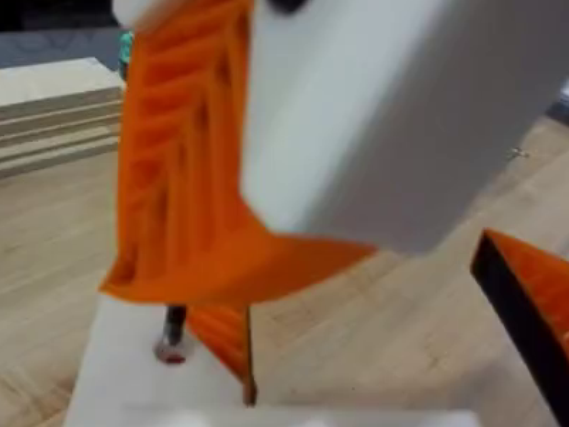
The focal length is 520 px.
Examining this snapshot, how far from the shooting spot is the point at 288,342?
1.193 ft

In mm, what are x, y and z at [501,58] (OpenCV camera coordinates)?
(28, -20, 71)

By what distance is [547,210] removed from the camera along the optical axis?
0.589m

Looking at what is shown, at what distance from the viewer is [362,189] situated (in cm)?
7.5

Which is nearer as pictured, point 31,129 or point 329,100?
point 329,100

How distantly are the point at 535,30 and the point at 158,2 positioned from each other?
8.5 centimetres

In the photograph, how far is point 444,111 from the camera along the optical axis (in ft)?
0.238

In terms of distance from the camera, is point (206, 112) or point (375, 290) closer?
point (206, 112)

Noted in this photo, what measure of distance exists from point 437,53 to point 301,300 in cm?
34.6

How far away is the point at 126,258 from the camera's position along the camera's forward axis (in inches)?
4.83

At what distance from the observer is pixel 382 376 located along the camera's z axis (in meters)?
0.359

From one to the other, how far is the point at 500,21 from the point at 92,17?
1723 millimetres

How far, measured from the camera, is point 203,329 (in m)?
0.128

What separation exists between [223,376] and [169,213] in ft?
0.129

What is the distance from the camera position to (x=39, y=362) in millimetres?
308

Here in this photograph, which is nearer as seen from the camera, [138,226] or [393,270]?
[138,226]

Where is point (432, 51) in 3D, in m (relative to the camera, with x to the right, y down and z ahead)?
(0.018, -0.020, 0.065)
